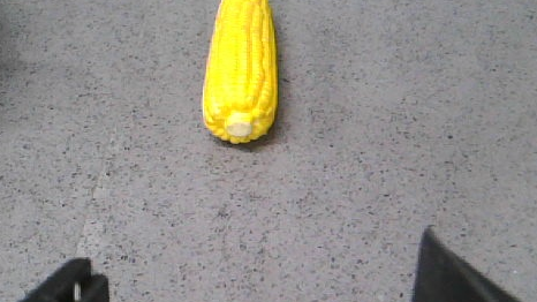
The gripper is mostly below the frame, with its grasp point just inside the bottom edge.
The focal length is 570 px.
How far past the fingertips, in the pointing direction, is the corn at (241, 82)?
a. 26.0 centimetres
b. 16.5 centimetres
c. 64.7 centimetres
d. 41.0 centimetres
a. 26.0 centimetres

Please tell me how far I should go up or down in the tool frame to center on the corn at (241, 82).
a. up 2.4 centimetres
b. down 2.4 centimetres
b. down 2.4 centimetres

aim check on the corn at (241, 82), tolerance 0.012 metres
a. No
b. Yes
a. No

